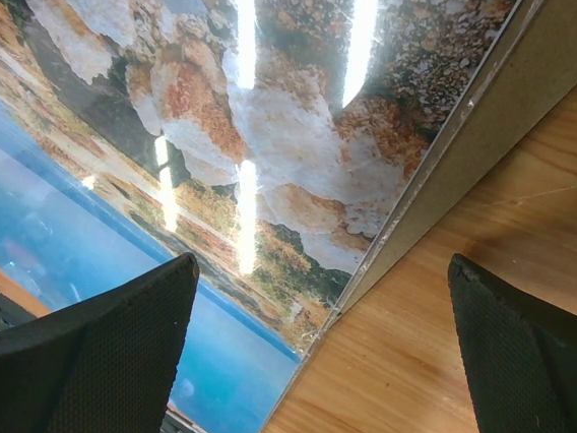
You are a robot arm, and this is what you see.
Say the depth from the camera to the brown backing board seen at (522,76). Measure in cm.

10.1

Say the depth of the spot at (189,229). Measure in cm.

22.4

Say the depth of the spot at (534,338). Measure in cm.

7.9

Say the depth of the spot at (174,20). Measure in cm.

15.2

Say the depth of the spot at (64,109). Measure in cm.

22.3

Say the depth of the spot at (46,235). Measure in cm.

33.4

